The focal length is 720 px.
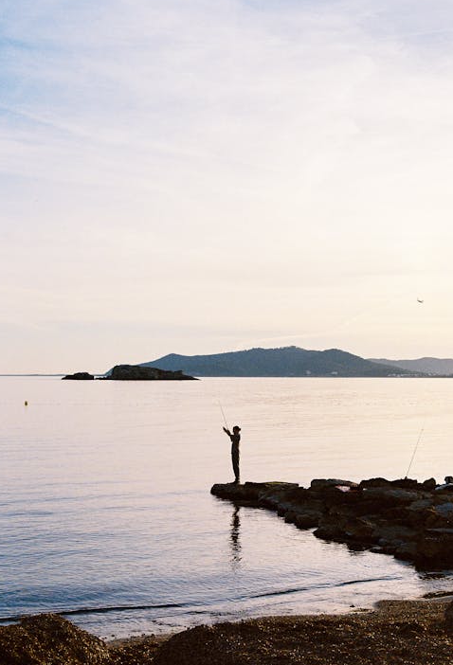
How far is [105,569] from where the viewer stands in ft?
67.5

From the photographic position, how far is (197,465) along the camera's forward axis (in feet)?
150

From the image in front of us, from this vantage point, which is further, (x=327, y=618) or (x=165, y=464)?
(x=165, y=464)

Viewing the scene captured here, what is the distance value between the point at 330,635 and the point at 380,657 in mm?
1584

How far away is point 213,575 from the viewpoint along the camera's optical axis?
20.1m

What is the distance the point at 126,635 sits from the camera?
15.1m

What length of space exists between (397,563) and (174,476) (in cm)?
2029

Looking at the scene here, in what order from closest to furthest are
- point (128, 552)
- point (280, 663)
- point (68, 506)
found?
point (280, 663) < point (128, 552) < point (68, 506)

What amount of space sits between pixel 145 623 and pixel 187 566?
17.3 feet

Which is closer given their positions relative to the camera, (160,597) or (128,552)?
(160,597)

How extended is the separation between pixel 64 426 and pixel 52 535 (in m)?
55.1

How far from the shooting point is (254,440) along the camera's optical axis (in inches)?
2409

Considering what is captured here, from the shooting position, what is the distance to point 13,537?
24.4m

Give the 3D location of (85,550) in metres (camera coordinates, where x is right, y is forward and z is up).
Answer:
(-4.42, 22.75, -6.88)

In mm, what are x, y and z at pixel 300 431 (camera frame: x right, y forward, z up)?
(7253, 70531, -9688)

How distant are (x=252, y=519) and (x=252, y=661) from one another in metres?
17.2

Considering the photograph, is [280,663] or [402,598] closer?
[280,663]

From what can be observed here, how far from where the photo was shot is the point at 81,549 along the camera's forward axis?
75.0ft

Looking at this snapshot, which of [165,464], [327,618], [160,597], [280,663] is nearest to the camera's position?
[280,663]

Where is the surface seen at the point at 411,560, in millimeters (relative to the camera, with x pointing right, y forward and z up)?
(5598, 21821, -6897)

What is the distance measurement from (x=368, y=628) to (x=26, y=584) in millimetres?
9500

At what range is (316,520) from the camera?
27484mm

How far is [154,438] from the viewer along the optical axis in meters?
64.0
